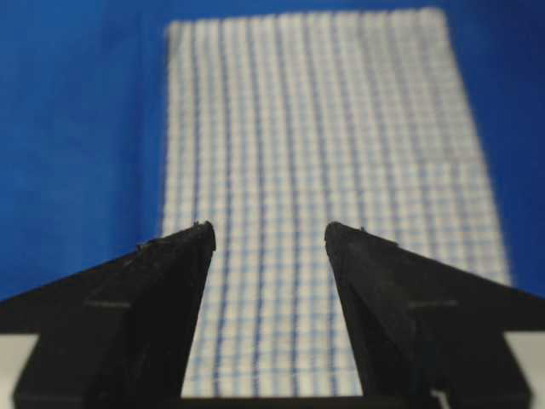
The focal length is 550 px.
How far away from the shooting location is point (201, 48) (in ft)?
1.746

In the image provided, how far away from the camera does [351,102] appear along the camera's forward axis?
1.640ft

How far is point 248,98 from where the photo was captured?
1.648ft

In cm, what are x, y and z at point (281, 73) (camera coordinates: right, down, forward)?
(1.2, -12.9, 51.6)

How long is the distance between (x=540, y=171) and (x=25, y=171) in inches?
17.03

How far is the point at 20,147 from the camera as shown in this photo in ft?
1.569

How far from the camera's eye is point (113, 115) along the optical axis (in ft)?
1.621

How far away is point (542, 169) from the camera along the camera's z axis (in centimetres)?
46.5

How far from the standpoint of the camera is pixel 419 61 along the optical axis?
20.62 inches

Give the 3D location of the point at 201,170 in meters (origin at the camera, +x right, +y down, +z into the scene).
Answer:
(-0.057, -0.035, 0.465)

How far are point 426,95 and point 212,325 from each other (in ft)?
0.931

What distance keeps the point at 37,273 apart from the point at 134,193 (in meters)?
0.096

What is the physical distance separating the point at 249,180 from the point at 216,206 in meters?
0.037

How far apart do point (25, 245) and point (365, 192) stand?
0.273 meters

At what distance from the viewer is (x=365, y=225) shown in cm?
44.0

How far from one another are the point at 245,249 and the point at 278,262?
0.028 metres

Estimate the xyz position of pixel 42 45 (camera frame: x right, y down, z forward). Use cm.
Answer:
(-22.0, -16.2, 53.7)

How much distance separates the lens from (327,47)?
0.532 metres
